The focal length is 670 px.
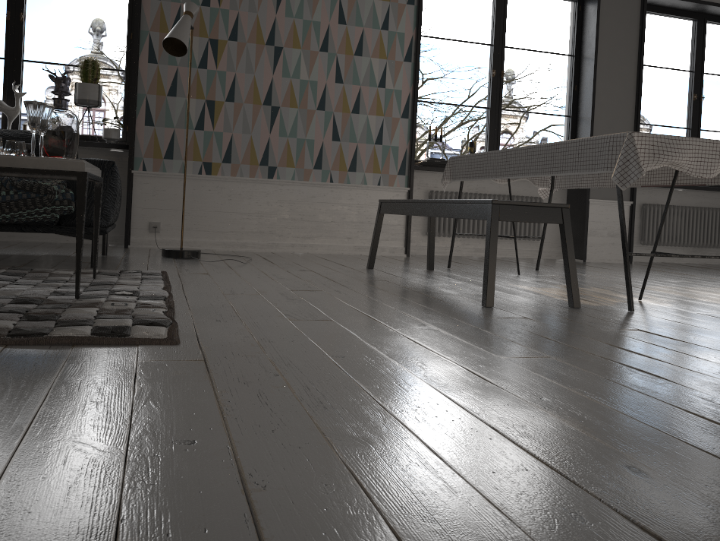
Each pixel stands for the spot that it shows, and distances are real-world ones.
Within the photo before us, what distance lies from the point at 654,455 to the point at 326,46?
4.90 metres

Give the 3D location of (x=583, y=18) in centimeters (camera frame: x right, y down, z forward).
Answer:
(216, -243, 634)

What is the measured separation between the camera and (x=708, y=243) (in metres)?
7.03

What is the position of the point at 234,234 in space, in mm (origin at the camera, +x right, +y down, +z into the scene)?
(-1018, -292, 5409)

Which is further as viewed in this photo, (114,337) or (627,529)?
(114,337)

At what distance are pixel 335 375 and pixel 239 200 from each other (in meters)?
4.01

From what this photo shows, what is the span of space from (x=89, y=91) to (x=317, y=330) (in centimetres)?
370

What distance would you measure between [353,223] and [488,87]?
1.89 metres

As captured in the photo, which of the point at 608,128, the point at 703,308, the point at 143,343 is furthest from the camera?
the point at 608,128

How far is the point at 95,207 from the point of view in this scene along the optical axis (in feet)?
9.79

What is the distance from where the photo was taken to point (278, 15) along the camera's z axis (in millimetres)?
5329

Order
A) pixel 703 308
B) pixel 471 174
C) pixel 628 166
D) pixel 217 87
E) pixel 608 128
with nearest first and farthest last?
pixel 628 166, pixel 703 308, pixel 471 174, pixel 217 87, pixel 608 128

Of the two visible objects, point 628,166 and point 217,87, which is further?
point 217,87

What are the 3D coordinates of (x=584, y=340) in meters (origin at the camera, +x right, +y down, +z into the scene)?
(0.73, 0.22, 2.20)

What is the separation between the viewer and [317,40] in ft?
17.9

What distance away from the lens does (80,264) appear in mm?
2350

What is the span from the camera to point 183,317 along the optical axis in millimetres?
2231

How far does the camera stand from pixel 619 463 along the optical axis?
1105 mm

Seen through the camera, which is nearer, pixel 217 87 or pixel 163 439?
pixel 163 439

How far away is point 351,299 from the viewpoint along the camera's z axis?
2.88m

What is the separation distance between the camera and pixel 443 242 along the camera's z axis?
20.6 feet

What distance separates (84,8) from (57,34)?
6.16ft

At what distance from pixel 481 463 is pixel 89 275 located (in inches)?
98.2
